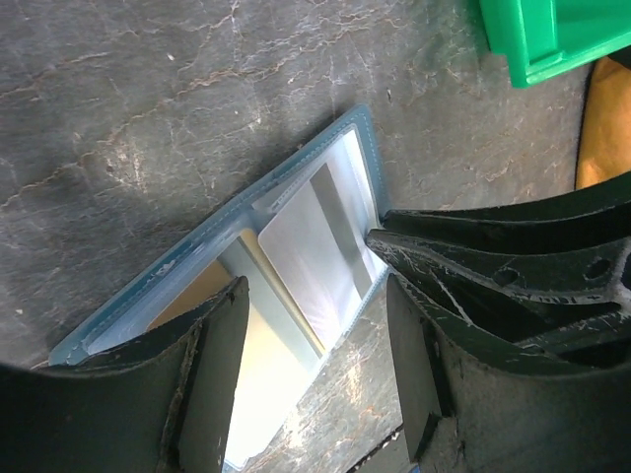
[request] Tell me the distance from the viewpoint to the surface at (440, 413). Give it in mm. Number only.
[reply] 83
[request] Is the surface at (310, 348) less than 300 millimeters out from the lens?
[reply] yes
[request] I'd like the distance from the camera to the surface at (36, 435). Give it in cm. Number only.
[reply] 4.4
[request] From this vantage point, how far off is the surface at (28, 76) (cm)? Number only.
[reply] 10.4
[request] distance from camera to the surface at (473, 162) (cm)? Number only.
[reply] 28.0
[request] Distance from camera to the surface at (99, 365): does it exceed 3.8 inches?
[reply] no
